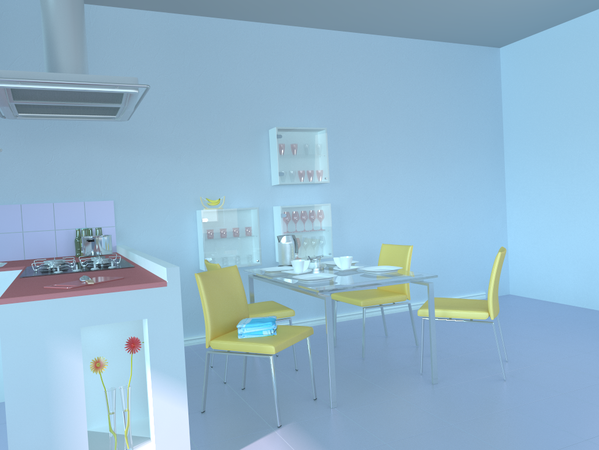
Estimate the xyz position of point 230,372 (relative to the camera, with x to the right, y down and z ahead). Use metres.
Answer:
(-0.43, 0.92, 3.23)

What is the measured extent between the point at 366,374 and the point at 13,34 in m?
3.17

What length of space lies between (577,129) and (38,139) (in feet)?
14.0

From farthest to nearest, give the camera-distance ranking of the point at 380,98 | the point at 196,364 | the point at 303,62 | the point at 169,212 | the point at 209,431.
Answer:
1. the point at 380,98
2. the point at 303,62
3. the point at 169,212
4. the point at 196,364
5. the point at 209,431

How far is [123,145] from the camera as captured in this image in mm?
3742

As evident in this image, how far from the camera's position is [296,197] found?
432 centimetres

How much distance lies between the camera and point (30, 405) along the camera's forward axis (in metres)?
1.75

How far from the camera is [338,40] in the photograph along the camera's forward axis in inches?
176

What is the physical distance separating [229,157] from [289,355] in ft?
5.24

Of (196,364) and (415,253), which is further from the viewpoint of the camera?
(415,253)

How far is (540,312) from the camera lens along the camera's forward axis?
14.5 feet

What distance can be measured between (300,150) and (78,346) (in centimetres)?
267

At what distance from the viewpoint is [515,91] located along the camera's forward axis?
16.7ft

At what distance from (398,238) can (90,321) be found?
11.0ft

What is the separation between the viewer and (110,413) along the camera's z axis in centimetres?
190

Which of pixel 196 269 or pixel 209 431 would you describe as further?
pixel 196 269

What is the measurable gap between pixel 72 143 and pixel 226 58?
1.32 metres

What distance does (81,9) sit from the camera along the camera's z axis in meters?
2.64

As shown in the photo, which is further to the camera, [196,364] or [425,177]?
[425,177]

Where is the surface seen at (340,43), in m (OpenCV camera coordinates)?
(0.36, -1.57, 4.48)

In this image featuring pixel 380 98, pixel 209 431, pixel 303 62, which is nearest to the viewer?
pixel 209 431

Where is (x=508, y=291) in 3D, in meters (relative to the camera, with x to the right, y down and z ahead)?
(2.14, 0.68, 5.31)

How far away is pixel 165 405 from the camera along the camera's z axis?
76.3 inches
